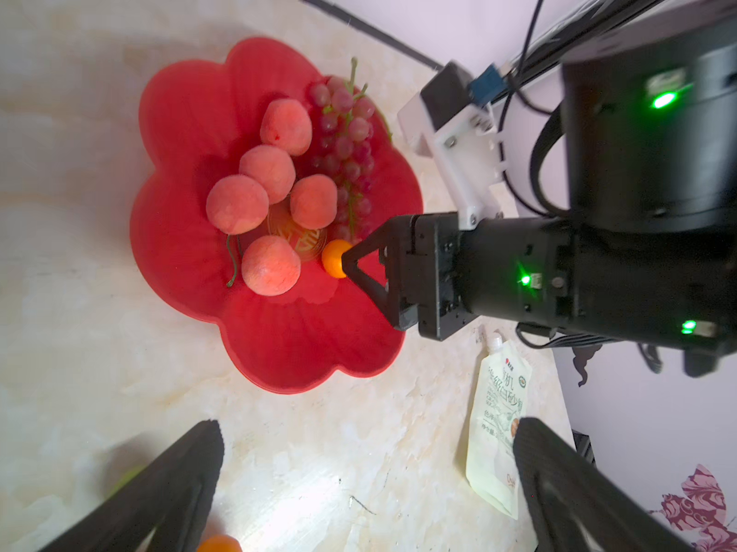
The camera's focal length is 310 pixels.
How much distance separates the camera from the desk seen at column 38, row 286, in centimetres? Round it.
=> 16 centimetres
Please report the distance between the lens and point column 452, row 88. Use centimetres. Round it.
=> 18 centimetres
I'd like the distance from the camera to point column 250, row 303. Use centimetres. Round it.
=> 23 centimetres
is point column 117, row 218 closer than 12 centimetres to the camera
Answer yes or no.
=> No
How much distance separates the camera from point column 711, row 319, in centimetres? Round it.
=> 12 centimetres
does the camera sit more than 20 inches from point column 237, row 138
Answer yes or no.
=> No
